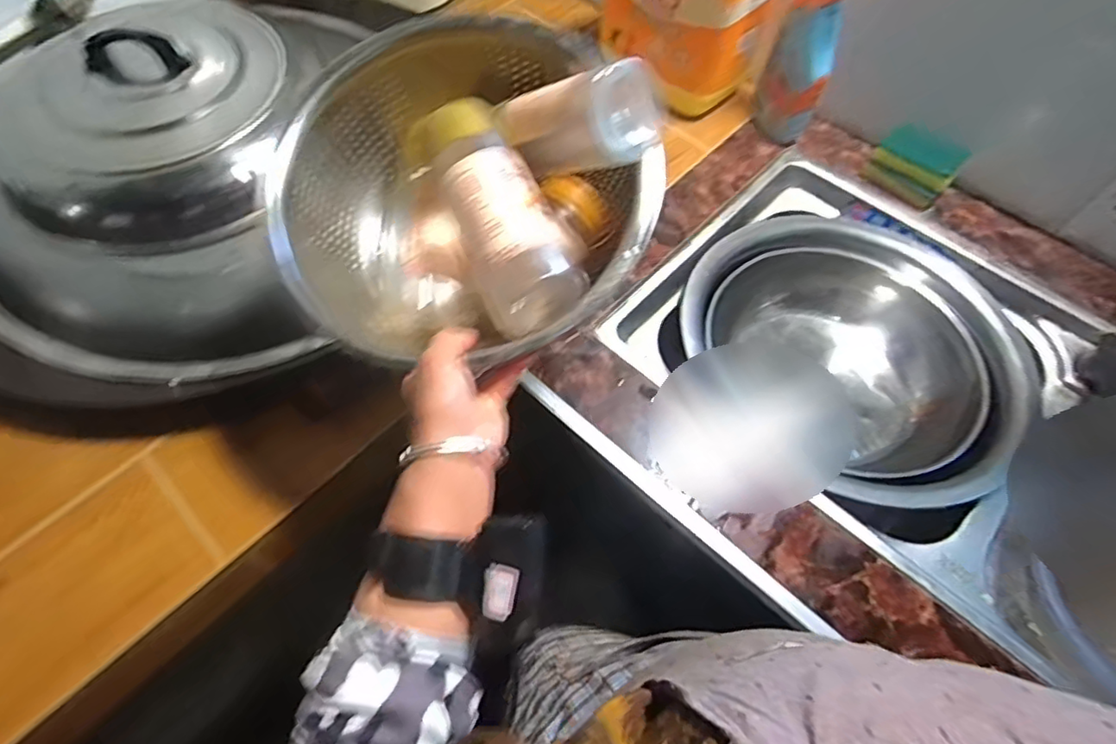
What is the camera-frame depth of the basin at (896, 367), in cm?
69.1
